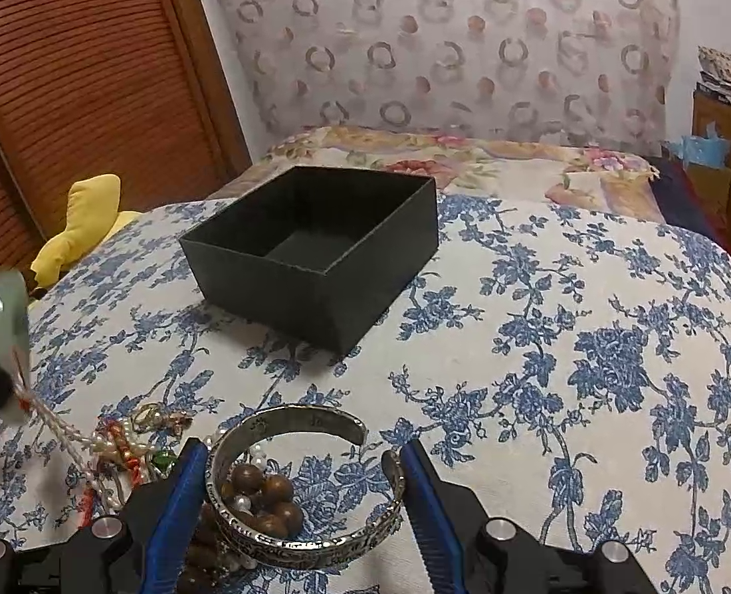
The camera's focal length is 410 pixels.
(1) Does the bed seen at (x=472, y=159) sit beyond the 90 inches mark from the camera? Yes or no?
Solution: No
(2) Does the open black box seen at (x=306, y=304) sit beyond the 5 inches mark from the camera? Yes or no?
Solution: Yes
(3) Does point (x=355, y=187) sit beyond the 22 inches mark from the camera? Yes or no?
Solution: No
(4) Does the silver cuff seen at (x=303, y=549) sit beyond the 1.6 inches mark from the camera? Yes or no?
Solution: Yes
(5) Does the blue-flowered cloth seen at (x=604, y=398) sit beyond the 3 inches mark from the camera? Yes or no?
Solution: Yes
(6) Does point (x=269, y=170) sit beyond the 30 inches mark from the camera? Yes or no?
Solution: Yes
